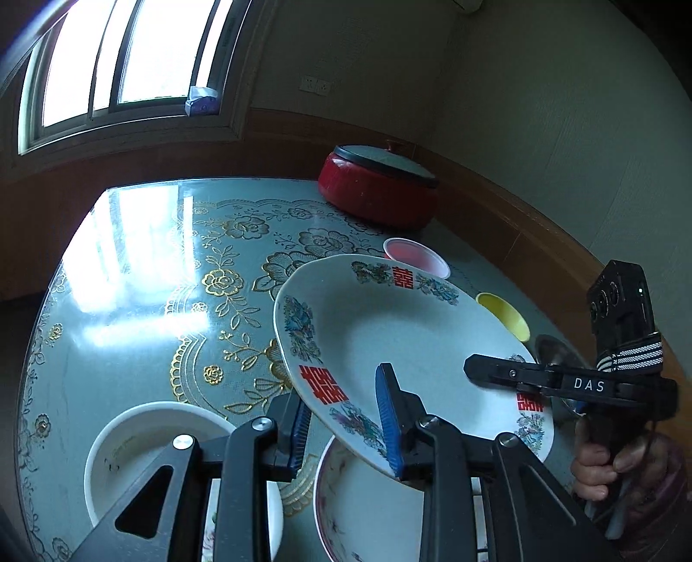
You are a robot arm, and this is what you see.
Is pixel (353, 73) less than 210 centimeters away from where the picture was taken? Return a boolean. true
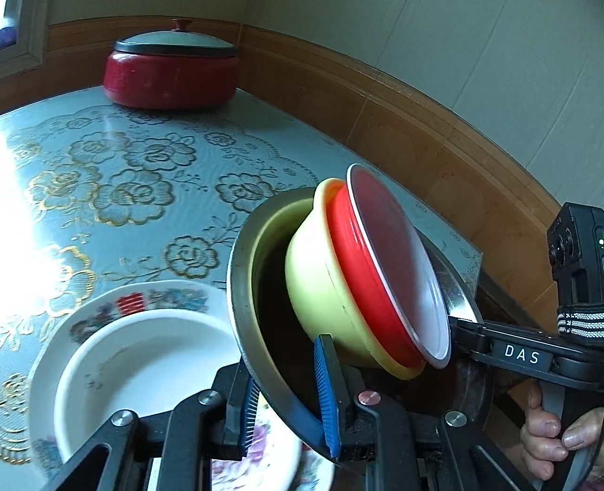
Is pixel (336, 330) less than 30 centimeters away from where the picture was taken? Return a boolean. true
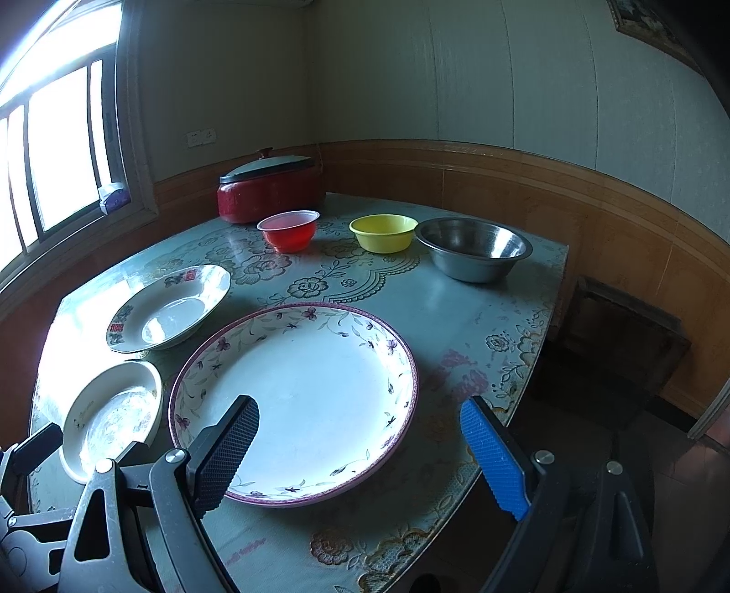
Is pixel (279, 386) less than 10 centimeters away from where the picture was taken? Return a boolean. false
